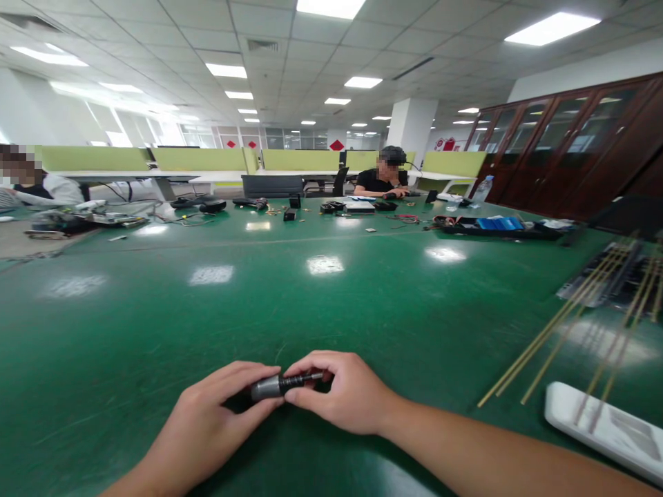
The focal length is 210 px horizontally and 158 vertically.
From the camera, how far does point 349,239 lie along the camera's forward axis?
80.3 centimetres

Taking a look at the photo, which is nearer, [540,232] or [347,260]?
[347,260]

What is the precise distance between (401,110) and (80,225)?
21.938 feet

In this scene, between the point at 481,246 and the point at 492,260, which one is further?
the point at 481,246

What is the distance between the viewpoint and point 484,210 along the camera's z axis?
1.328 metres

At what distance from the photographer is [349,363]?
254 mm

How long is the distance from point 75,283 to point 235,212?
0.731 m

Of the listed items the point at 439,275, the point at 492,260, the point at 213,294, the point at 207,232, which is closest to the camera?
the point at 213,294

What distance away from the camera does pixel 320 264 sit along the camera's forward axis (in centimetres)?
60.4

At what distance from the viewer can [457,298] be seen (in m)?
0.484

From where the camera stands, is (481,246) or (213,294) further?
(481,246)

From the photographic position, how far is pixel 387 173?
168.1 cm

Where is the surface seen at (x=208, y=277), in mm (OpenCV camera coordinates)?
(-307, 98, 523)

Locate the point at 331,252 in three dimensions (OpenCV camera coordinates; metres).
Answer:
(-0.002, 0.016, 0.687)

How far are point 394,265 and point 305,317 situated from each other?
0.331 meters

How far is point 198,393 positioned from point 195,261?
19.28 inches

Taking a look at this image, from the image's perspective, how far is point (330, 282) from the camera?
524 millimetres

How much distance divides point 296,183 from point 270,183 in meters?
0.221

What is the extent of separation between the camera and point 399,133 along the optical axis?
5.501 m

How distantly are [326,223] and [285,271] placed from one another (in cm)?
48.2

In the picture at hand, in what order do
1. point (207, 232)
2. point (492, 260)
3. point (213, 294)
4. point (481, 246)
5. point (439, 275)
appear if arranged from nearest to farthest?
point (213, 294) < point (439, 275) < point (492, 260) < point (481, 246) < point (207, 232)

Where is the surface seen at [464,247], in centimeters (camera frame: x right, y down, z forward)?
(45.6, -0.5, 75.2)

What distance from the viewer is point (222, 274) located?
21.30 inches
